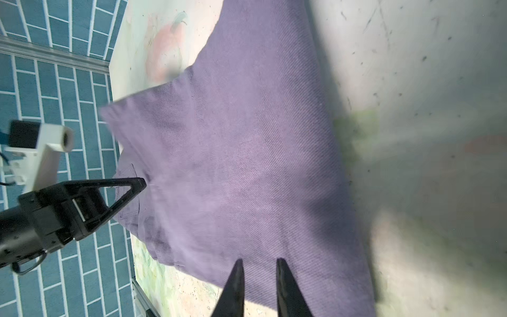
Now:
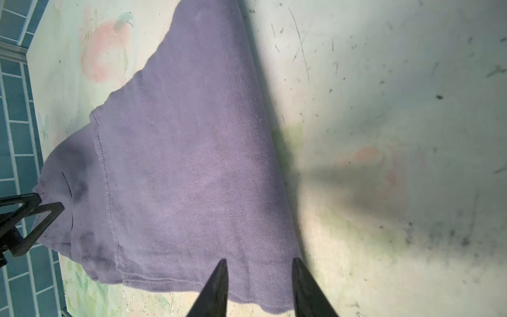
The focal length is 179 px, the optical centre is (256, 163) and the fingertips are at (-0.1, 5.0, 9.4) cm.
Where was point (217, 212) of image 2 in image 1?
[262, 211]
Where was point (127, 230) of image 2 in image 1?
[171, 220]
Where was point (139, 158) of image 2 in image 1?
[190, 152]
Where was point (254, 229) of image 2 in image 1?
[308, 233]
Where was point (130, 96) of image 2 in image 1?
[182, 93]
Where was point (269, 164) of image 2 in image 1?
[330, 157]
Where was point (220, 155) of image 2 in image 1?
[270, 148]
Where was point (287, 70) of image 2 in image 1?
[357, 41]
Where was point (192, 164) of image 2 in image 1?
[239, 158]
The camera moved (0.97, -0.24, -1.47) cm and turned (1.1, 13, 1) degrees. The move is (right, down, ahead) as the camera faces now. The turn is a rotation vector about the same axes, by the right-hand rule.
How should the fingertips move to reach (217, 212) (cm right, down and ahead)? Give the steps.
Match in image 1: (262, 211)
Lens distortion: small
Without the rotation = (262, 211) rotated by (-1.1, -13, -1) degrees = (222, 216)
Parallax in x = 222 − 217 = 5 px, too small to triangulate
Estimated depth ≈ 15.1 cm
Right of the camera ≈ -3.3 cm
Down from the camera ≈ 3.9 cm
Offset = (right, down, depth) − fingertips = (-3.3, 3.9, 15.1) − (-0.1, 5.0, 9.4) = (-3.2, -1.1, 5.7) cm
If I closed now, would that point be between the fingertips? no
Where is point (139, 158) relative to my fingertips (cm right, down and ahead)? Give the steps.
Match in image 1: (190, 152)
Lens distortion: small
Without the rotation = (190, 152) rotated by (-1.1, -13, -1) degrees = (139, 156)
Parallax in y = 156 − 158 = -2 px, too small to triangulate
Estimated depth ≈ 20.9 cm
Right of the camera = (x − centre x) × depth ÷ focal length = (139 − 256) × 20.9 ÷ 179 = -13.7 cm
Down from the camera = (y − centre y) × depth ÷ focal length = (158 − 163) × 20.9 ÷ 179 = -0.6 cm
Offset = (right, down, depth) − fingertips = (-13.7, -0.6, 20.9) − (-0.1, 5.0, 9.4) = (-13.6, -5.6, 11.5) cm
If I closed now, would that point be between the fingertips? no
